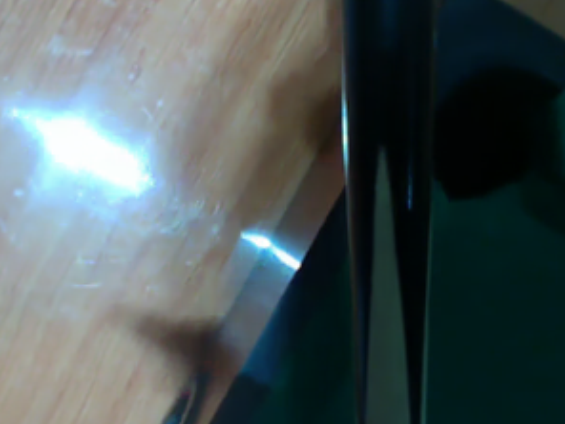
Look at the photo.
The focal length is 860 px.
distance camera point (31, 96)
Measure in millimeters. The distance from the camera to point (31, 96) is 285 millimeters.
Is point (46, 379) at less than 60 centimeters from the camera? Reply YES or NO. YES
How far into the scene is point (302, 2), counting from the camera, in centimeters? Relative to the camera, point (302, 2) sits at a depth of 29.3 centimeters.
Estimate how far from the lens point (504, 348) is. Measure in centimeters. Relative to the camera, point (504, 348) sits at a depth of 25.6 centimeters.
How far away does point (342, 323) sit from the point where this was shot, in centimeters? The camera sees point (342, 323) at a depth of 23.1 centimeters.
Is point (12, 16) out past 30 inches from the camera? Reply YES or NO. NO
